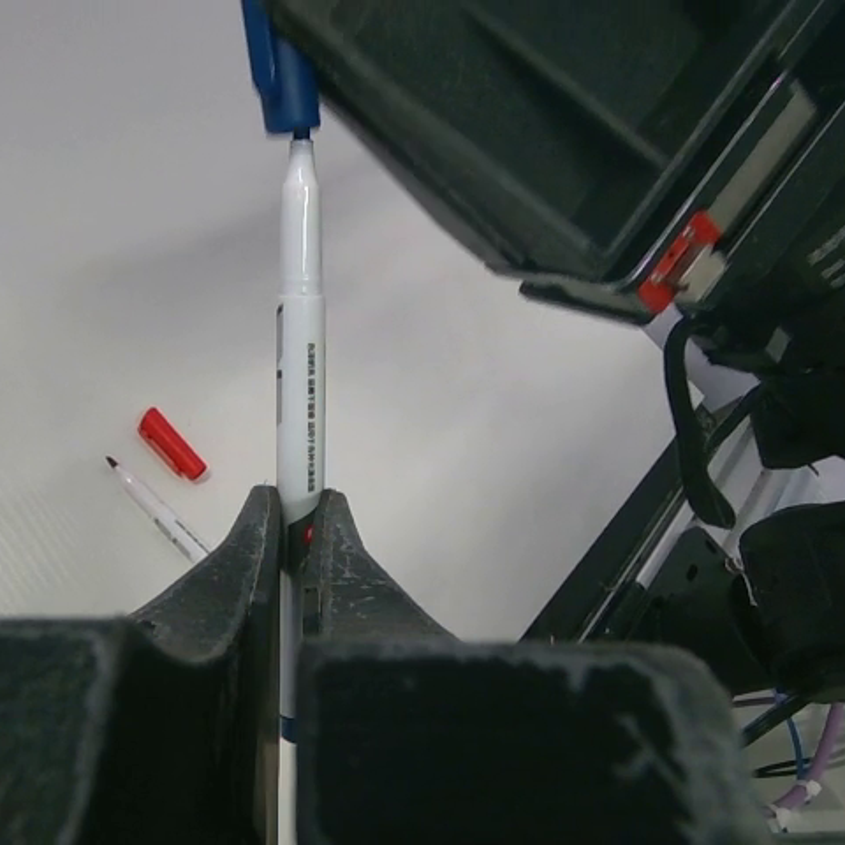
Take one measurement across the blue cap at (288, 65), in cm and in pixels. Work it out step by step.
Real span ~ 1.1 cm
Endpoints: (253, 74), (309, 60)
Apparent span = sqrt((309 - 253)**2 + (74 - 60)**2) = 58 px
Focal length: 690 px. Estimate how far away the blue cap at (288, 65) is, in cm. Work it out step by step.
Distance = focal length * real span / apparent span = 690 * 1.1 / 58 = 13.1 cm
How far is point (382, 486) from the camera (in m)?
0.396
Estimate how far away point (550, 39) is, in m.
0.125
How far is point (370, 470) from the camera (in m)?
0.398
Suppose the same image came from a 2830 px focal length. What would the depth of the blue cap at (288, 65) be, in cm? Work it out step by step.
Distance = focal length * real span / apparent span = 2830 * 1.1 / 58 = 53.7 cm
